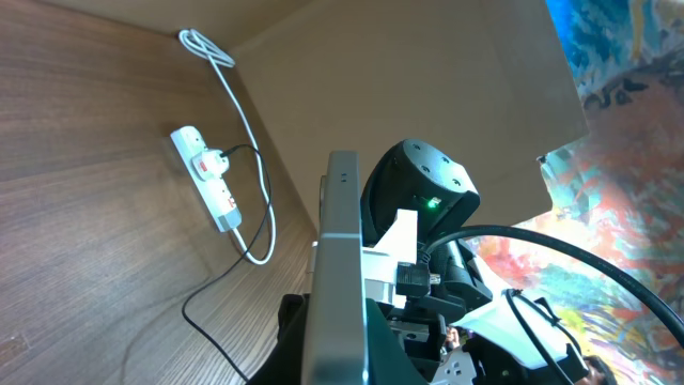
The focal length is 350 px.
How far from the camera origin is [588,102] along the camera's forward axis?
225.7 centimetres

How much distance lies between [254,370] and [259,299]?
0.421 feet

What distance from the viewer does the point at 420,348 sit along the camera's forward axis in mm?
215

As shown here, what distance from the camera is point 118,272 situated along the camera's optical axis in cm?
42.7

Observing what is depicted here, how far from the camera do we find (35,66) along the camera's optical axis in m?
0.43

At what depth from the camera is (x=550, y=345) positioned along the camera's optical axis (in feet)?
1.18

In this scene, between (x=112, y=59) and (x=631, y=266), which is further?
(x=631, y=266)

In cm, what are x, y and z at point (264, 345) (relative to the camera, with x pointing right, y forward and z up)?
(-14.3, 63.1, -27.9)

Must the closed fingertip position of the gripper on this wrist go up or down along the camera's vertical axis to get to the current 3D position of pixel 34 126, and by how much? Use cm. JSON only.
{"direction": "up", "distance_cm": 11.2}

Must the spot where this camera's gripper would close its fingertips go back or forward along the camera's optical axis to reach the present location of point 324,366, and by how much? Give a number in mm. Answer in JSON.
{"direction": "back", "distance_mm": 34}

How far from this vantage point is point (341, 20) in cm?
91.0

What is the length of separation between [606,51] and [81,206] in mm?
2801

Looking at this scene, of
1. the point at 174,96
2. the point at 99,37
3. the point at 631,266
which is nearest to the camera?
the point at 99,37

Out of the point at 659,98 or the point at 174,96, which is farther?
the point at 659,98

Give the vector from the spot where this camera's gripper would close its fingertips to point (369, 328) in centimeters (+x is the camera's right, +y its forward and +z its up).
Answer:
(0.7, -2.1, 0.5)

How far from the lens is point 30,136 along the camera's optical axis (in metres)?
0.39

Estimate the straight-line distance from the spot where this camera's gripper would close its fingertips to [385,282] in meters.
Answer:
0.06

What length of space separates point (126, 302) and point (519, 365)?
479 mm

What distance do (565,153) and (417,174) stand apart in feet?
8.60

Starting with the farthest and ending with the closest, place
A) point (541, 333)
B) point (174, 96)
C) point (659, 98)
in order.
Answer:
1. point (659, 98)
2. point (174, 96)
3. point (541, 333)

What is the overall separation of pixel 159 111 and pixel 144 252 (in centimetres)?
27.3

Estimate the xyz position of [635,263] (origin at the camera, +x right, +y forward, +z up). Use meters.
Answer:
(2.051, 2.398, -0.493)

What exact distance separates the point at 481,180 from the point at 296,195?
52.7 cm

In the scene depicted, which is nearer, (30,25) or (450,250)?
(450,250)

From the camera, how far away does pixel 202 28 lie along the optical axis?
785 millimetres

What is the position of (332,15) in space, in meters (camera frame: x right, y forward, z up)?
(-0.026, 0.909, 0.468)

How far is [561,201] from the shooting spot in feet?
7.97
